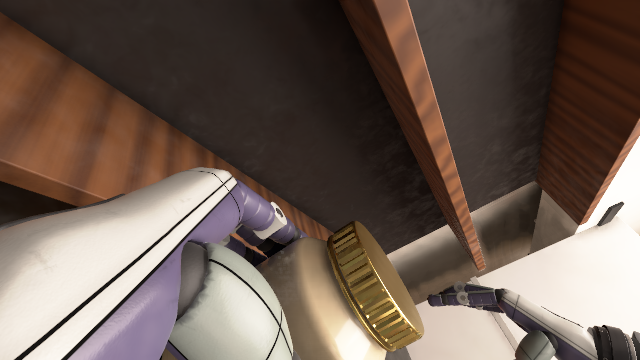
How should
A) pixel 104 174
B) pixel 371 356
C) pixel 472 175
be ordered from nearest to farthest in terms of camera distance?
pixel 371 356
pixel 104 174
pixel 472 175

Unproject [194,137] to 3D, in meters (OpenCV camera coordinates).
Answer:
(-0.207, -0.070, 0.477)

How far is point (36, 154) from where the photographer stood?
0.836 ft

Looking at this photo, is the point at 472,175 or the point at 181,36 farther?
the point at 472,175

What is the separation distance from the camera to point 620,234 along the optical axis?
101.7cm

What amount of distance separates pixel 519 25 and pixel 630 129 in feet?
0.874

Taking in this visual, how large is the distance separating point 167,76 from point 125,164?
0.451 ft

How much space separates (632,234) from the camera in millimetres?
1002

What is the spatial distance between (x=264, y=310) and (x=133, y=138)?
1.214 ft

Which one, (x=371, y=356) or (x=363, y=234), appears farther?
(x=363, y=234)

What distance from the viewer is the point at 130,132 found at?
14.43 inches

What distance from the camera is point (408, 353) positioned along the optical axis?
112.4cm

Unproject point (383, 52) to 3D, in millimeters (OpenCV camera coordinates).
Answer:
(65, -130, 295)

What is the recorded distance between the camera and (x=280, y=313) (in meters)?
0.088

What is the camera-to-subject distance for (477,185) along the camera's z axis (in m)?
0.892

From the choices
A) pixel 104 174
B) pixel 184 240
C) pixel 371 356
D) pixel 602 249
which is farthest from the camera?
pixel 602 249

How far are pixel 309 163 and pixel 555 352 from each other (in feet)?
1.506

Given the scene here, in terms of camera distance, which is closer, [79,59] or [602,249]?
[79,59]

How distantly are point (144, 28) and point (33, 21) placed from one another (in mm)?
105

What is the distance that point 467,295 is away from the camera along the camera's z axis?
0.377m

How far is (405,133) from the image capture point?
57.9cm

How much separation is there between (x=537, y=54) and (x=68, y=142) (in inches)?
29.25

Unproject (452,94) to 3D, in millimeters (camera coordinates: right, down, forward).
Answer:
(260, -168, 568)
